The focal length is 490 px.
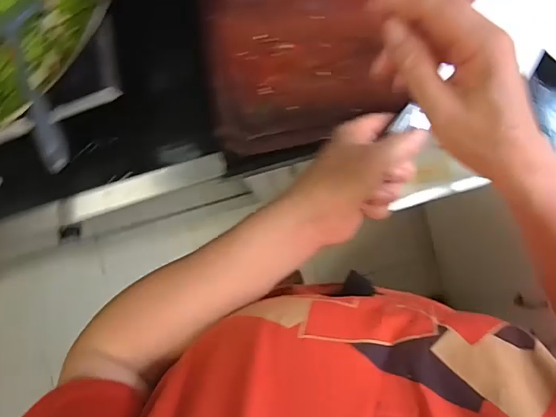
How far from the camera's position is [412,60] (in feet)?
0.803

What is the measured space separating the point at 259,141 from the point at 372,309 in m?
0.273

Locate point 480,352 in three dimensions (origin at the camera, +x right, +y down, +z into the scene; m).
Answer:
(0.134, 0.098, 0.294)

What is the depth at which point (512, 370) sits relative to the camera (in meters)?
0.275

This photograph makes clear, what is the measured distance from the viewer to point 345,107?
1.786 ft

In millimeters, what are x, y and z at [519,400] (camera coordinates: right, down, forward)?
(145, 120, 253)

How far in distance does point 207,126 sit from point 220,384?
0.359 meters

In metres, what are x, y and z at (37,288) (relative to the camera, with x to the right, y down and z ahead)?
(-0.664, 0.224, 1.204)

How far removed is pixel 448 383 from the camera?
27.8cm

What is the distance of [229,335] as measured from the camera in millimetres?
312

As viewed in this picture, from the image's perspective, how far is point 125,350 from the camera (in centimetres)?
34.6

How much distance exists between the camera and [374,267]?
1.248 m

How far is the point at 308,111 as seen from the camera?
546 millimetres

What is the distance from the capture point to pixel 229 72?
1.861 feet
